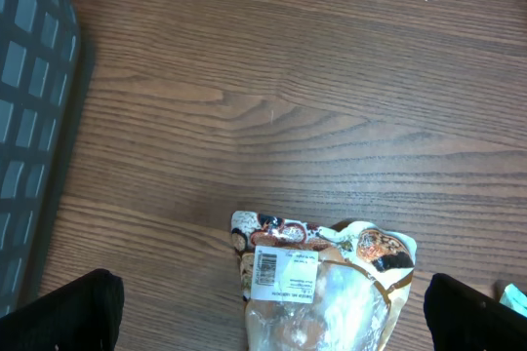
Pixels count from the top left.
Measured at the fingertips, my distance to the white label is fifteen centimetres.
The lateral shift required before the jaws line up with the packet at (325, 277) is four centimetres to the right.
Counting only the direction the gripper points, the packet at (325, 277) is ahead of the jaw tips by twelve centimetres.
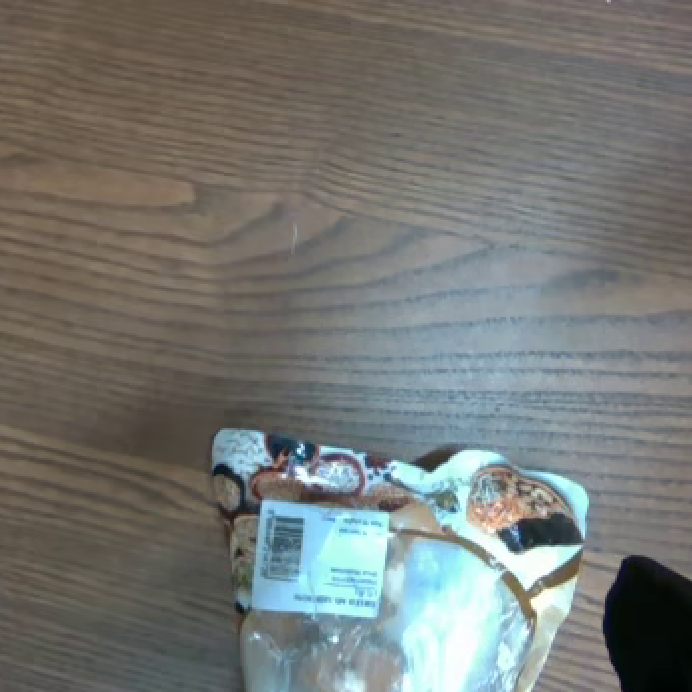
Measured at the fingertips, my distance to the white label is fifteen centimetres.
The lateral shift required before the jaws line up with the packet is four centimetres to the right.
Counting only the direction the gripper points, the packet is ahead of the jaw tips by twelve centimetres.
